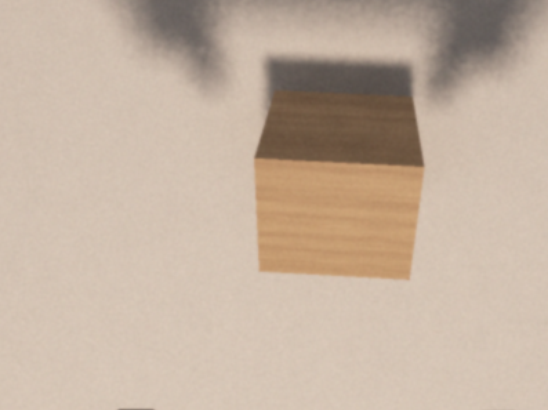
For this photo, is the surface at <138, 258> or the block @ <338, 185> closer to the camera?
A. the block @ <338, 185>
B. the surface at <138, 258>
A
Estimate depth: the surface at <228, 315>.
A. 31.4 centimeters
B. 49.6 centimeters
A
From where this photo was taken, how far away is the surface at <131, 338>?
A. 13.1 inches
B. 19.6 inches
A
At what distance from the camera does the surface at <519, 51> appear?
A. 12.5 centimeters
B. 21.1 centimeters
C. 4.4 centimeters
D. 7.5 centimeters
B
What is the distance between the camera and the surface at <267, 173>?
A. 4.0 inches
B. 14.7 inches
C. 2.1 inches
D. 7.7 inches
D
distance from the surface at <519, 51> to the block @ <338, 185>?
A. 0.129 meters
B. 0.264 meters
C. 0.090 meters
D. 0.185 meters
C
